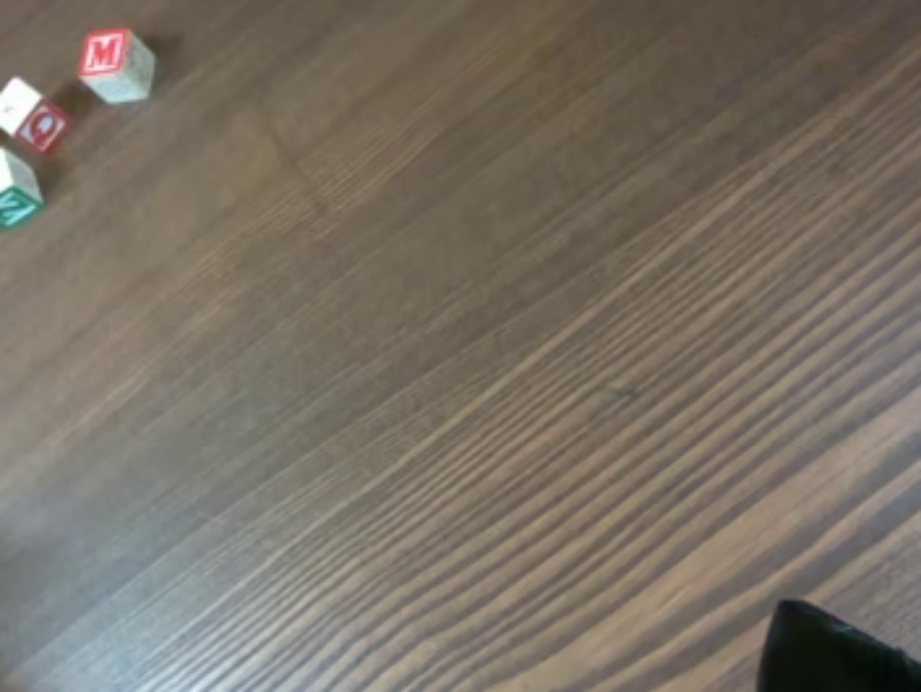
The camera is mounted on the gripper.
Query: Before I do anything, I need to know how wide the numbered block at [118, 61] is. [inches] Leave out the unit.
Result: 1.6
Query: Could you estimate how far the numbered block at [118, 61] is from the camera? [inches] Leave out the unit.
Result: 19.1
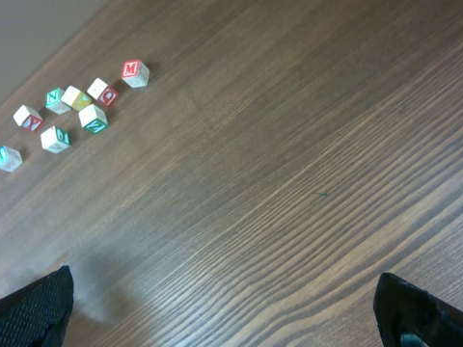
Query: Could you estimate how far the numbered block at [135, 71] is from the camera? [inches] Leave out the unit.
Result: 19.0
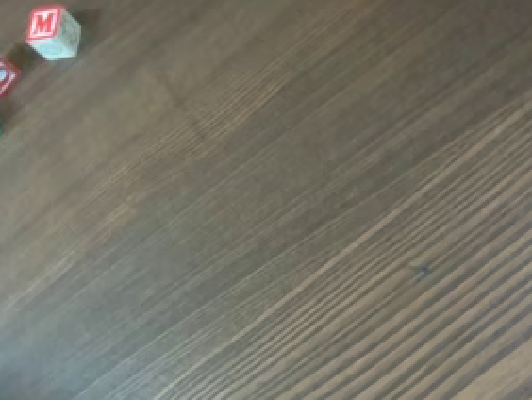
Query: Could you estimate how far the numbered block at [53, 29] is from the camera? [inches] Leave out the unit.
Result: 19.1
